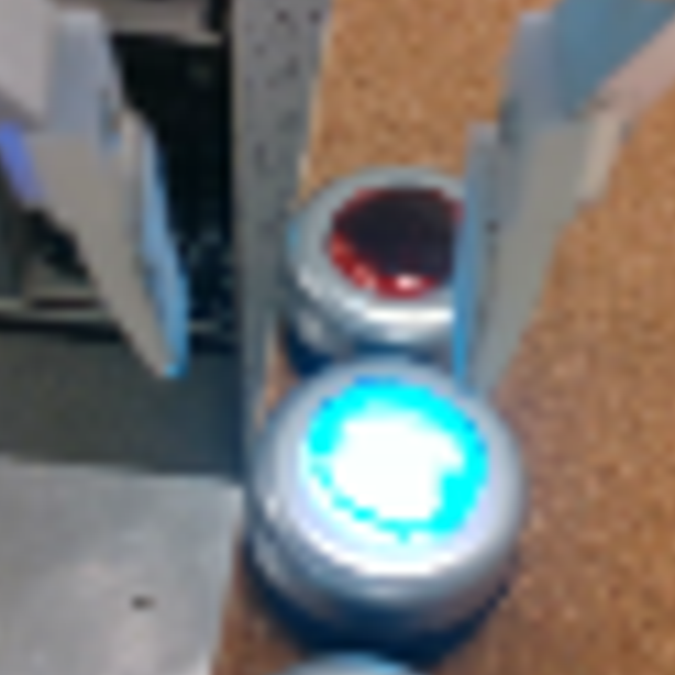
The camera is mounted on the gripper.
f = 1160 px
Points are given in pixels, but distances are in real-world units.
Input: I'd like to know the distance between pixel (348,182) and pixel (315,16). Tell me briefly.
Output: Straight line: 92.5 centimetres.
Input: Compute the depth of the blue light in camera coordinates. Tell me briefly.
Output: Somewhere near 26.9 centimetres.
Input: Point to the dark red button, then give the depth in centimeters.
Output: (381,260), 31.3 centimetres
